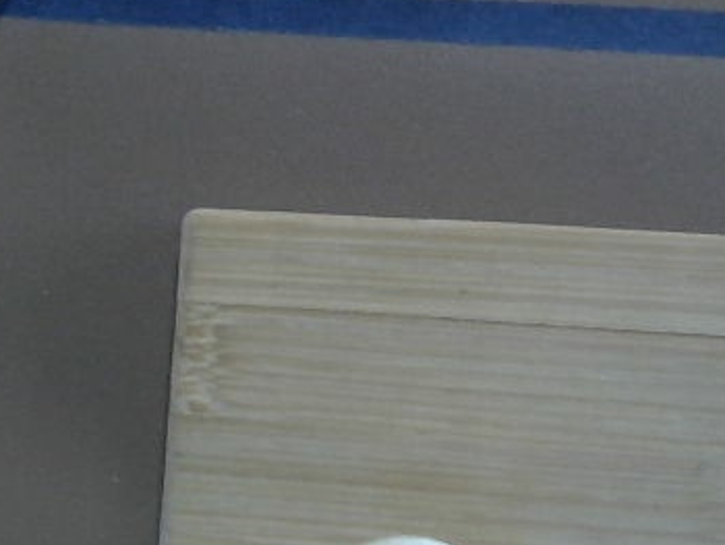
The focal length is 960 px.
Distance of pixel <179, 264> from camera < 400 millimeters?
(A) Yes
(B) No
A
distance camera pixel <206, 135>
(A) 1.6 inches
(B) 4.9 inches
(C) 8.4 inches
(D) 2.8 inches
C
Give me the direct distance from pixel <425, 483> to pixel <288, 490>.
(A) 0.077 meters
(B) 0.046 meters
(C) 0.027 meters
C
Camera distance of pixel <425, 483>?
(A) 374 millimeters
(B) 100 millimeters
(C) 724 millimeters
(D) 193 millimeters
D
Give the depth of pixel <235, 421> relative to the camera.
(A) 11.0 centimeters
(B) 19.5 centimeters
B
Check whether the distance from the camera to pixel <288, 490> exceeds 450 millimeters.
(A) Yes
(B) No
B
